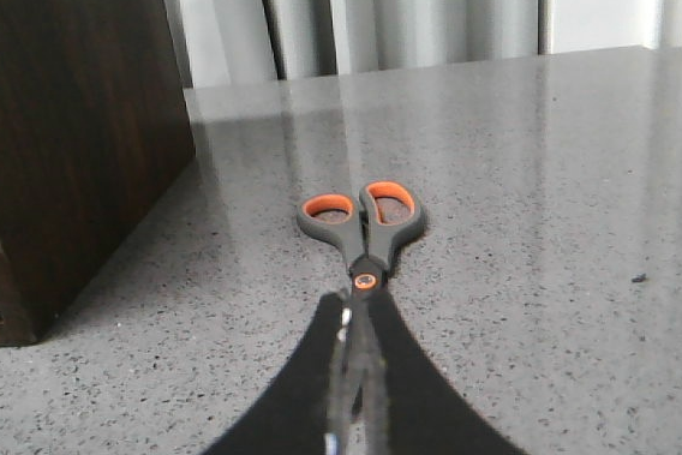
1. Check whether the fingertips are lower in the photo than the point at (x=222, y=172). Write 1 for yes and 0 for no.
1
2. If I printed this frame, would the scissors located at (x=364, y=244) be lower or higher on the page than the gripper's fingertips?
higher
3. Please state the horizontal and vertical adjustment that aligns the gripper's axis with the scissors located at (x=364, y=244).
right: 0.3 in / down: 3.2 in
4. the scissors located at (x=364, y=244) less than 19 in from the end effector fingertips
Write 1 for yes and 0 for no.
1
